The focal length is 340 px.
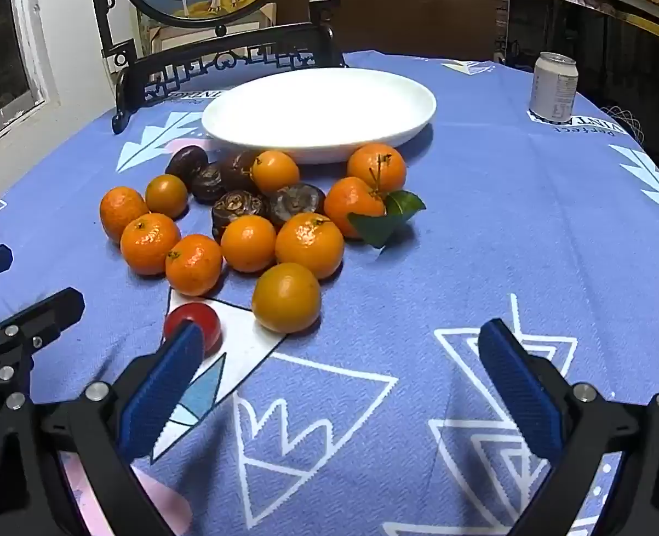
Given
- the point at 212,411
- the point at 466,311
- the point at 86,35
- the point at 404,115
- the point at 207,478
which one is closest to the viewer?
the point at 207,478

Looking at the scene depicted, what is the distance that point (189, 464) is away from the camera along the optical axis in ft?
0.43

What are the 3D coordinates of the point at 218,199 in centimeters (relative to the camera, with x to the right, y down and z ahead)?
(-9.1, -5.5, 26.1)

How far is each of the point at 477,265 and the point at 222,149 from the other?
277 mm

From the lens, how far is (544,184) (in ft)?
0.84

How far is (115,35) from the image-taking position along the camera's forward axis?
0.99 m

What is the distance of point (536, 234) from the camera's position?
216mm

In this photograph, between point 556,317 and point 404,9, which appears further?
point 404,9

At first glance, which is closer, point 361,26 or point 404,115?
point 404,115

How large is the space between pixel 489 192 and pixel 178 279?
243mm

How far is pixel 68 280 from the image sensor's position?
21.3 cm

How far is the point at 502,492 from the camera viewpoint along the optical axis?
10.9 centimetres

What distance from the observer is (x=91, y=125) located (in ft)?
1.49

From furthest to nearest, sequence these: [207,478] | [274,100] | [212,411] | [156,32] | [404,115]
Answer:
[156,32]
[274,100]
[404,115]
[212,411]
[207,478]

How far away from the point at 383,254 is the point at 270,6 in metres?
1.24

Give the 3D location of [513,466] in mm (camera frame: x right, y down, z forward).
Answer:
(80, 92, 116)

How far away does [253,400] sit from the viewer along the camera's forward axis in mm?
156

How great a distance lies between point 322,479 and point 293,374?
57 millimetres

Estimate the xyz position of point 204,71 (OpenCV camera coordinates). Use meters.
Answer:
(-0.212, -0.317, 0.460)

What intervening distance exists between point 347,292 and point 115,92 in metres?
0.50

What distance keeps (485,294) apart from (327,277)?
0.10 metres

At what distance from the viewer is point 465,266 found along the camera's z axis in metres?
0.20

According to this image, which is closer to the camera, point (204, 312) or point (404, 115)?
point (204, 312)
